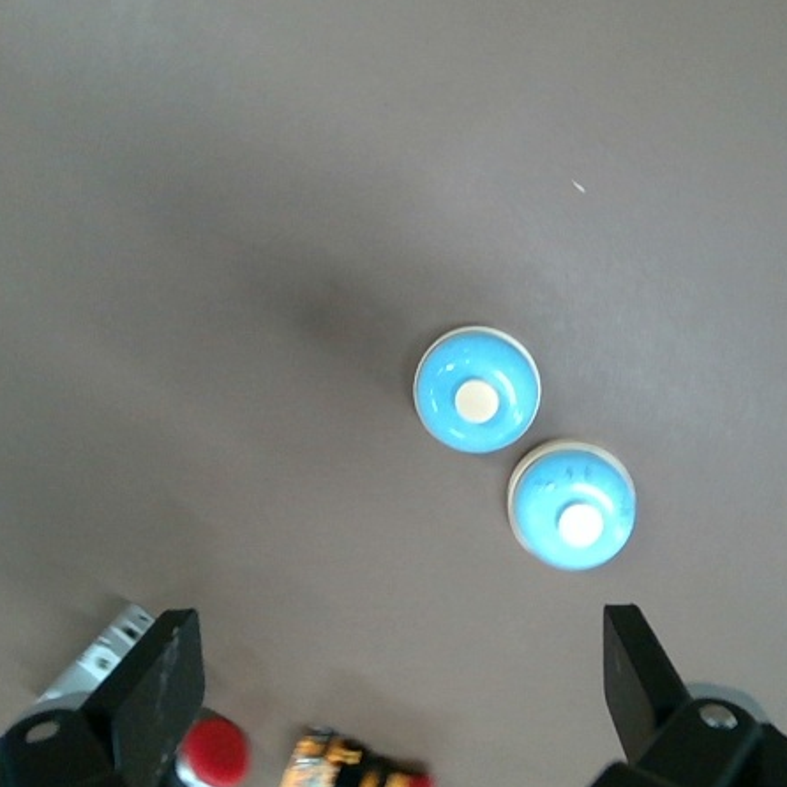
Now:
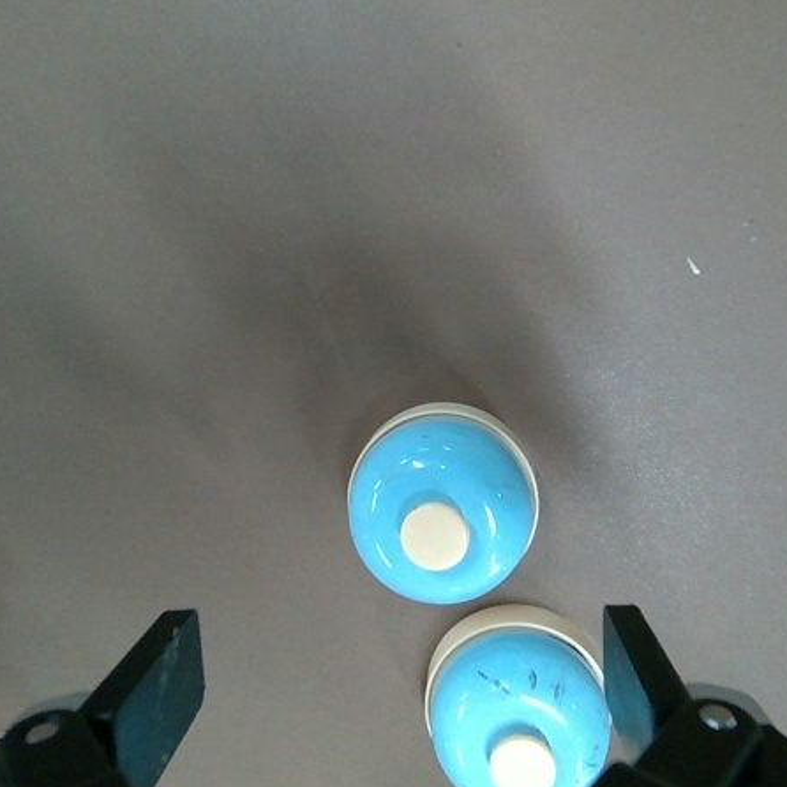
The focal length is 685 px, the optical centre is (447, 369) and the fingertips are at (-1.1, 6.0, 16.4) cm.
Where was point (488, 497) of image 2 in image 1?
[500, 367]
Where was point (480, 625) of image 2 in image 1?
[531, 458]
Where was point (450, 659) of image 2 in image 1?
[517, 484]
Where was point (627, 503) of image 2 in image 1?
[594, 350]
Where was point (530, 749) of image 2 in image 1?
[581, 508]
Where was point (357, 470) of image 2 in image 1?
[416, 387]
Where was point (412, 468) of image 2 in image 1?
[448, 370]
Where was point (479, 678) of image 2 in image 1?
[539, 484]
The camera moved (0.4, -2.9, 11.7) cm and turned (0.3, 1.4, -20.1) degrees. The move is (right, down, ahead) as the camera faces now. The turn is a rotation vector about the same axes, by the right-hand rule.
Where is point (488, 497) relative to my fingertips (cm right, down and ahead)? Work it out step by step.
Same point in image 1: (500, 367)
Lens distortion: small
With the camera's turn undone = (500, 367) rotated by (-0.3, -1.4, 20.1) degrees = (480, 386)
Disparity in y = 386 - 497 = -111 px
Pixels from centre = 386 - 369 = 17 px
Depth = (focal length * move down - pixels from centre * move ahead) / disparity = (685 * (-2.9) - 17 * 11.7) / (-111) = (-1986.5 - 198.9) / (-111) = -2185.4 / (-111) = 19.7 cm
Right of the camera = (x - centre x) * depth / focal length = (488 - 447) * 19.7 / 685 = 1.2 cm
Down from the camera = (y - centre y) * depth / focal length = (497 - 369) * 19.7 / 685 = 3.7 cm
From the fingertips = (right, down, depth) - fingertips = (1.2, 3.7, 19.7) - (-1.1, 6.0, 16.4) = (2.3, -2.3, 3.3) cm
Would the fingertips close on that exact spot? no
